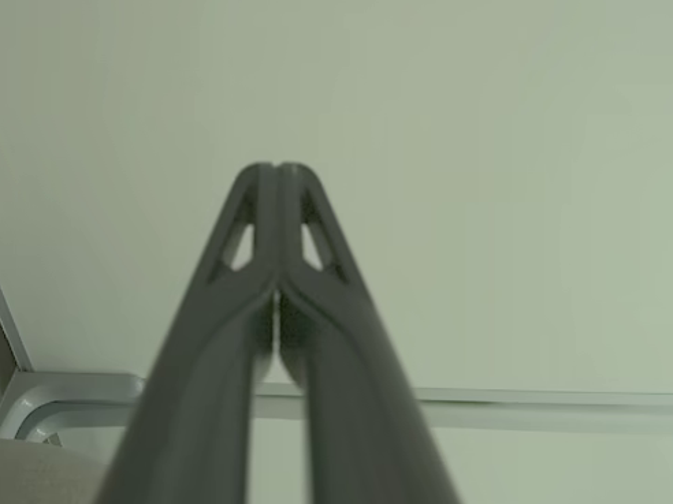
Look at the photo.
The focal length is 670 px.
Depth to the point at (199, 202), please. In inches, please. roughly 28.0 inches
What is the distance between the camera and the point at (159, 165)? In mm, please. roughly 680 millimetres
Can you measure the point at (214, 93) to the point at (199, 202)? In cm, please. roughly 13.5 centimetres
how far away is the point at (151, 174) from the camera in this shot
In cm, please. roughly 68.7 centimetres
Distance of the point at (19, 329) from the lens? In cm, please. roughly 85.1 centimetres
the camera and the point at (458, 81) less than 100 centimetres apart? yes
